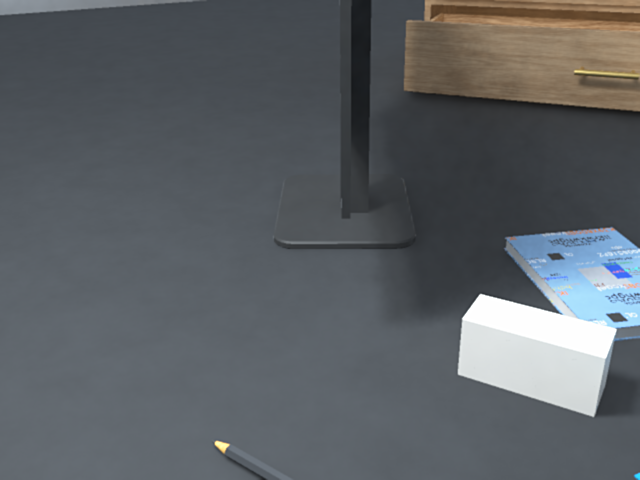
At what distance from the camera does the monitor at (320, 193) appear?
958 mm
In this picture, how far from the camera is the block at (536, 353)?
567 mm
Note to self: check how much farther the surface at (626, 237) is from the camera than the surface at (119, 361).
206 mm
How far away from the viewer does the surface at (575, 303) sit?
688 mm
